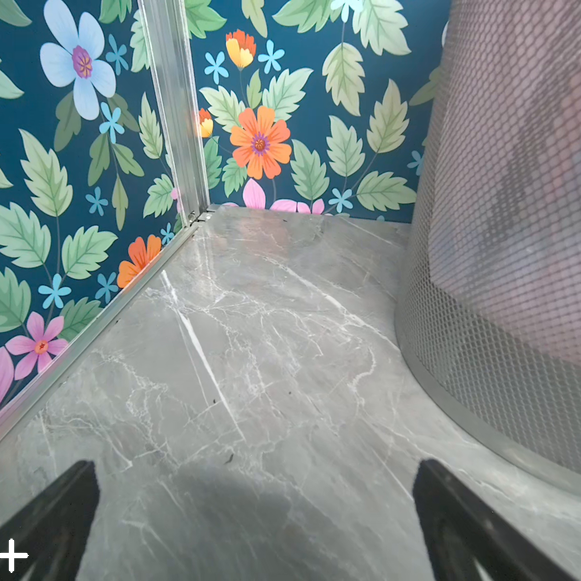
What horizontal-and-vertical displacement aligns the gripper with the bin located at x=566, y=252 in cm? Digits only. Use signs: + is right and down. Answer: +12.0, -4.5
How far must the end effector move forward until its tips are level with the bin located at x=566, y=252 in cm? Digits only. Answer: 5.5
